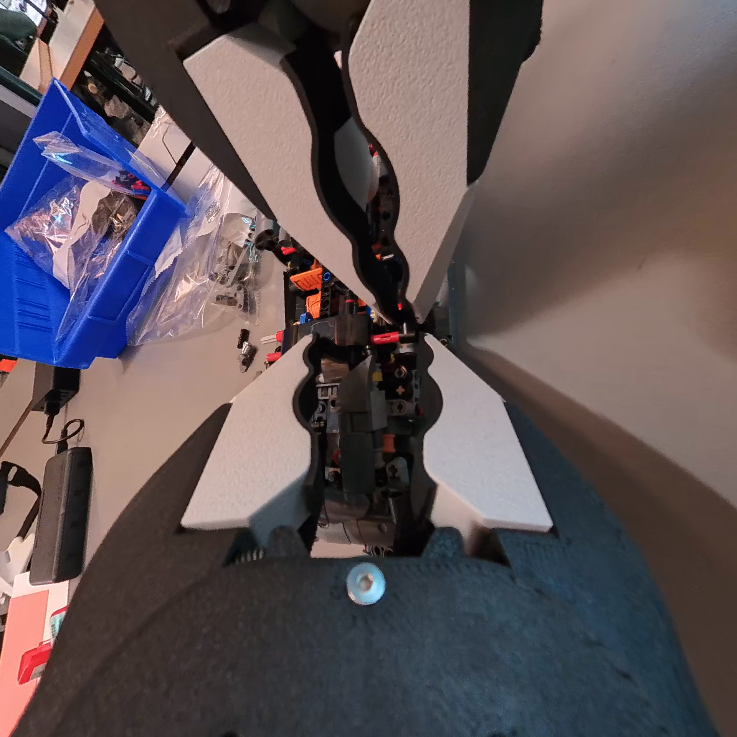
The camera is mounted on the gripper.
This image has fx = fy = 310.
Taking depth into account, the blue bin at column 48, row 255 and the worktop at column 167, row 399 are 0.29 m apart.
Seen from the camera, the blue bin at column 48, row 255 lies at a depth of 0.39 m.
The camera's distance to the worktop at column 167, row 399 comes out to 0.29 m.
Looking through the camera, the dark brick-built model at column 359, row 418 is about 0.13 m away.
For the spot at column 700, row 233 versus the spot at column 511, row 160, the deeper object is the spot at column 511, row 160.
The spot at column 283, row 93 is at a depth of 0.07 m.
distance from the spot at column 725, row 143 to the spot at column 726, row 625 is roughly 0.18 m
Between the spot at column 725, row 143 and the spot at column 726, row 625, the one that lies farther from the camera is the spot at column 725, row 143.
